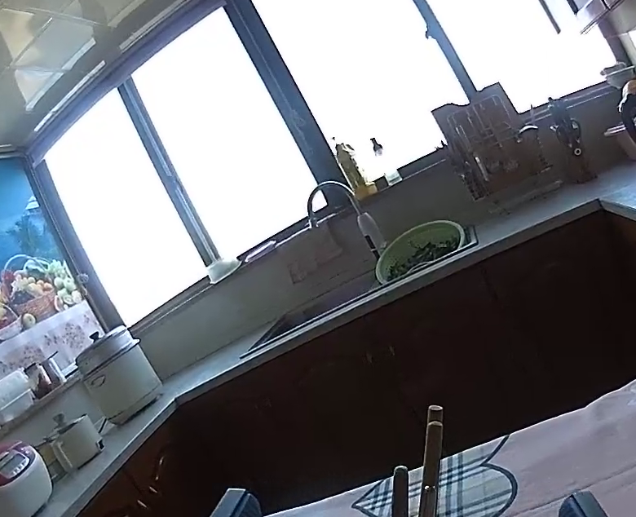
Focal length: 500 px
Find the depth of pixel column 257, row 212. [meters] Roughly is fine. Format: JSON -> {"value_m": 2.23}
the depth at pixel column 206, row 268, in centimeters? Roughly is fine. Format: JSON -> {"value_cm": 231}
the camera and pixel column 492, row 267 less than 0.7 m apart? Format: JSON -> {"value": false}
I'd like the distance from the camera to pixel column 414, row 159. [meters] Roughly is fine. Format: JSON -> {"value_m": 1.94}
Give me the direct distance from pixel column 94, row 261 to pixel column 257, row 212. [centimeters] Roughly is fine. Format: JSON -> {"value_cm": 96}
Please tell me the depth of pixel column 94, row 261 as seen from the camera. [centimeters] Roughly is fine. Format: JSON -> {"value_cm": 248}
